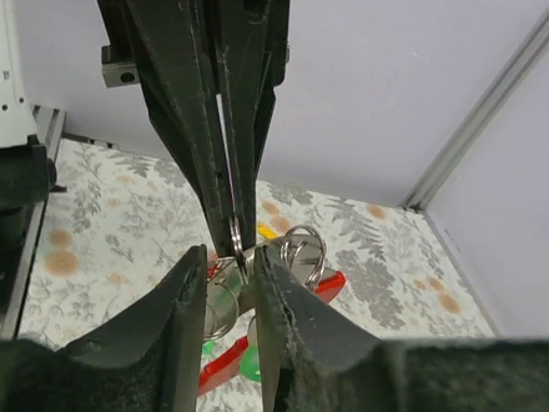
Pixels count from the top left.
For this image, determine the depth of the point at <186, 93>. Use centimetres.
Approximately 15.2 centimetres
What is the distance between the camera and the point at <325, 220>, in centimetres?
Approximately 86.1 centimetres
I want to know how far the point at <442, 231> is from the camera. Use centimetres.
Approximately 100.5 centimetres
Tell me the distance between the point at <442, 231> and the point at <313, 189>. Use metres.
Approximately 0.269 metres
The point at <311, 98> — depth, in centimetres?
Approximately 86.3 centimetres
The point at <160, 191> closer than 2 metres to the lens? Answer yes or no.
Yes
